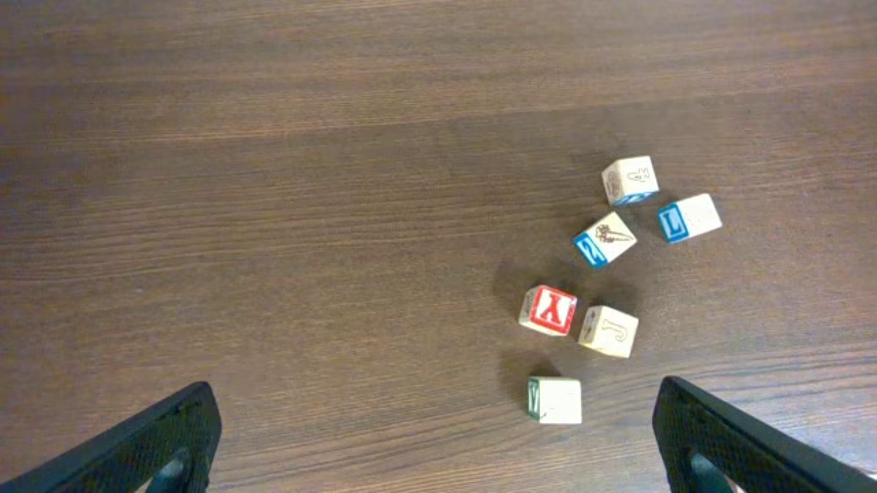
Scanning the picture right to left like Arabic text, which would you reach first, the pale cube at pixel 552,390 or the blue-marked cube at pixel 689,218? the blue-marked cube
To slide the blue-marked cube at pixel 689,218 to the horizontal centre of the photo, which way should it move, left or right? left
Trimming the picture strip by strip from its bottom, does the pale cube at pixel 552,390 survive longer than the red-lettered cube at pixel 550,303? no
